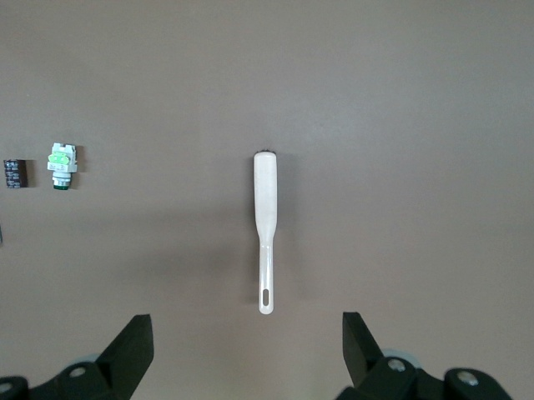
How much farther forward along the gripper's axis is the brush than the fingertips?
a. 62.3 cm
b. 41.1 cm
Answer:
b
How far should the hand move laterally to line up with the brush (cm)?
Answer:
0.9 cm to the right
